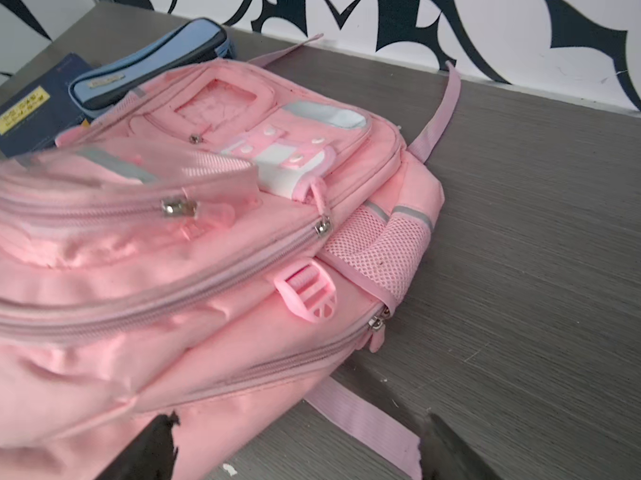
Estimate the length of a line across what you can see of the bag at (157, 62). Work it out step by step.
Actual size ≈ 24.4 cm
Opposite edges: (72, 99), (226, 33)
Size in pixels = √((226 − 72)² + (99 − 33)²) = 168 px
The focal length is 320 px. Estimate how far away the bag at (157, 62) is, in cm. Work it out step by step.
Distance = focal length × actual size / size in pixels = 320 × 24.4 / 168 = 46.5 cm
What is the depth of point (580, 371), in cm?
25.3
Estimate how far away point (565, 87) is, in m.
0.385
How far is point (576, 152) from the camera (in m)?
0.350
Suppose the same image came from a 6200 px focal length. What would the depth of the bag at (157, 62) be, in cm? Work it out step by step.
Distance = focal length × actual size / size in pixels = 6200 × 24.4 / 168 = 900.5 cm
